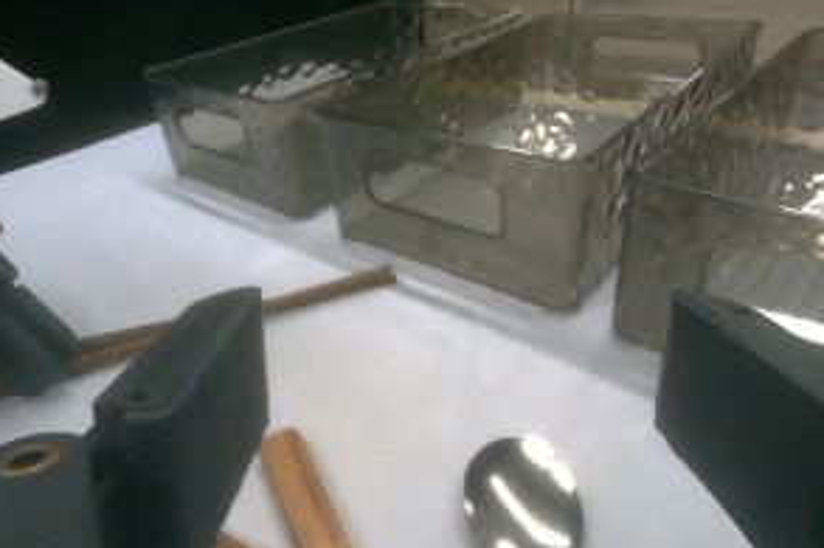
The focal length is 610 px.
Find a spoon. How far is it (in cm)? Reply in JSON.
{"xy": [521, 490], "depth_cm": 19.4}
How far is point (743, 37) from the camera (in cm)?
36.7
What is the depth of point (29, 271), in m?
0.358
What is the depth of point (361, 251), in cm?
34.8
